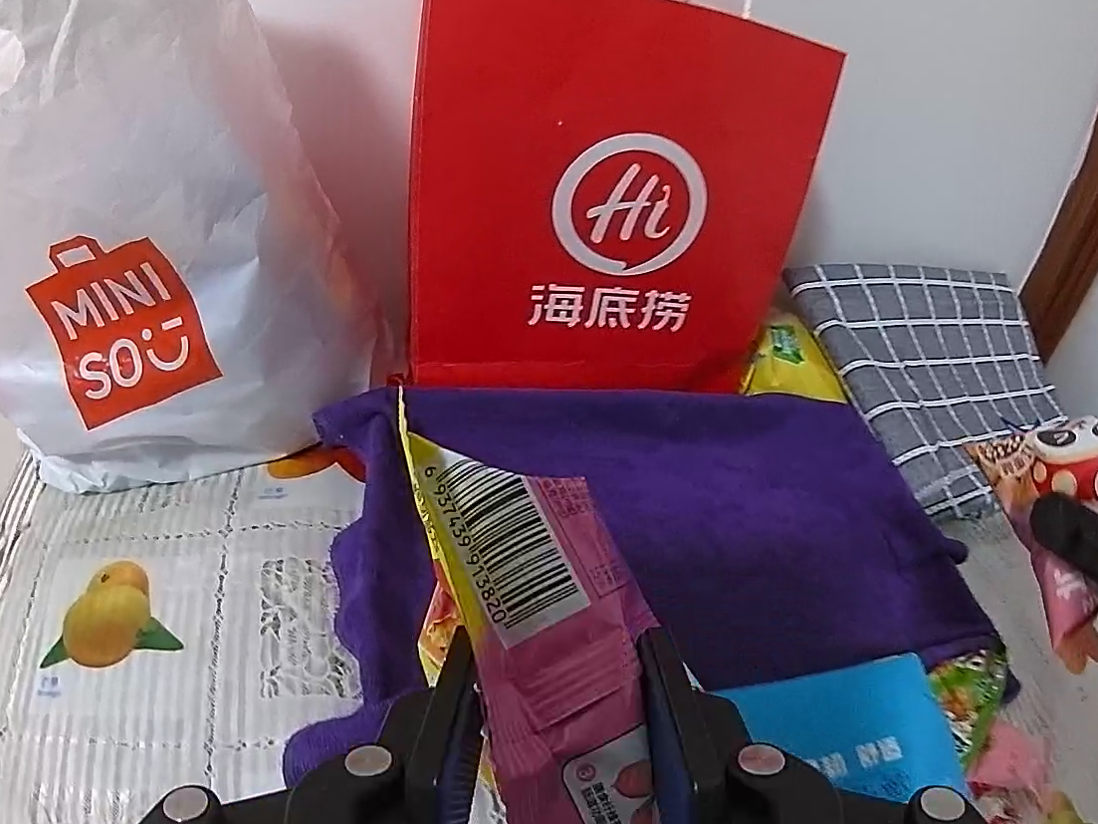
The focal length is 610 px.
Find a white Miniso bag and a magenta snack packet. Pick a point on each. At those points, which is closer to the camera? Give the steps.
White Miniso bag: pixel (125, 230), depth ≈ 19.8 cm
Magenta snack packet: pixel (547, 595), depth ≈ 10.2 cm
Depths: 10.2 < 19.8
Answer: magenta snack packet
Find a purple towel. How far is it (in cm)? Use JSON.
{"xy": [768, 527], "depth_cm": 35.8}
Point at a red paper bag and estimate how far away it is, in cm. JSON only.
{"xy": [612, 153], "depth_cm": 27.3}
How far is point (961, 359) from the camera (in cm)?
47.2
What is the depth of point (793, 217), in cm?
32.3
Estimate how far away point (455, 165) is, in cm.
26.3
